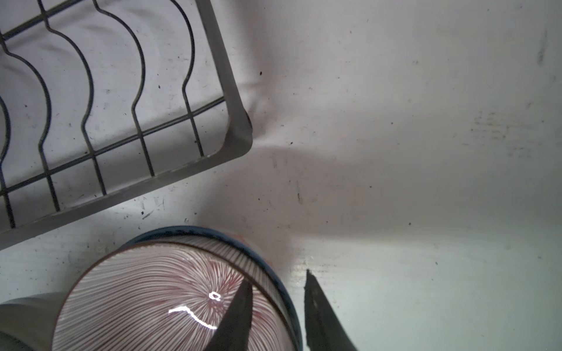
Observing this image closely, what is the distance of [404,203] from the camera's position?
0.146 meters

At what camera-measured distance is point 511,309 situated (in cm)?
14.6

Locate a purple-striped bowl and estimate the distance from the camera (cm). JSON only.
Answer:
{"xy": [145, 303], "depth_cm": 11.9}

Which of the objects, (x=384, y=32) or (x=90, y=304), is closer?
(x=90, y=304)

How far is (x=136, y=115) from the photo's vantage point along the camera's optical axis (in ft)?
0.465

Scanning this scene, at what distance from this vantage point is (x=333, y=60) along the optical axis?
0.142 m

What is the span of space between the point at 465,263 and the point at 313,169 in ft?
0.428

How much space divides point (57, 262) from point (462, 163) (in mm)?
322

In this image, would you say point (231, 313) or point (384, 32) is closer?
point (231, 313)

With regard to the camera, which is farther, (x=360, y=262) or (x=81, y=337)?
(x=360, y=262)

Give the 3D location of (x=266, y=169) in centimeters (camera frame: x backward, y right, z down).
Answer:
(-14.8, -0.9, -0.2)

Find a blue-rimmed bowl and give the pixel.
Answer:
(274, 271)

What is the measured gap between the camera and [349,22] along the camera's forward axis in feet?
0.461

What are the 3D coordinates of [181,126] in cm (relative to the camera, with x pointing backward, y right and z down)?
(-14.2, -7.0, -3.1)

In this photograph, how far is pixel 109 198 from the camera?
0.149m

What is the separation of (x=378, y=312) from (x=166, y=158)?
7.61 inches

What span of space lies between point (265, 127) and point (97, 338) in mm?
147

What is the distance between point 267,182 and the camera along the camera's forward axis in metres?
0.149

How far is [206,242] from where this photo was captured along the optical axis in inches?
3.48
